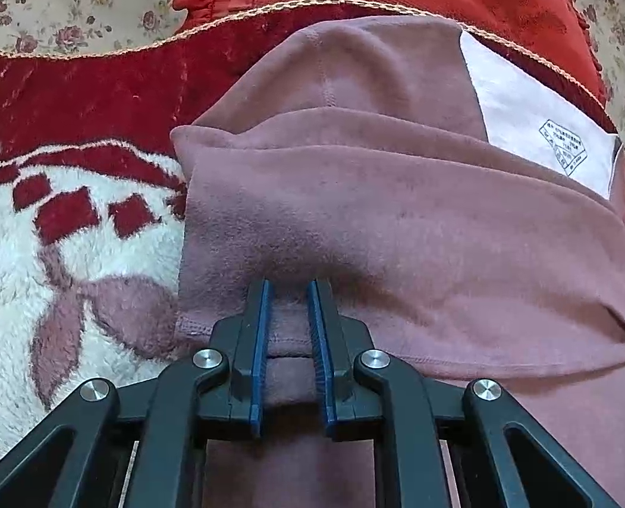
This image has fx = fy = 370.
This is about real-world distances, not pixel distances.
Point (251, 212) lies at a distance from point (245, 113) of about 6 cm.
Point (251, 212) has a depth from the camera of 13 cm.
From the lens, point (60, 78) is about 19 cm away.
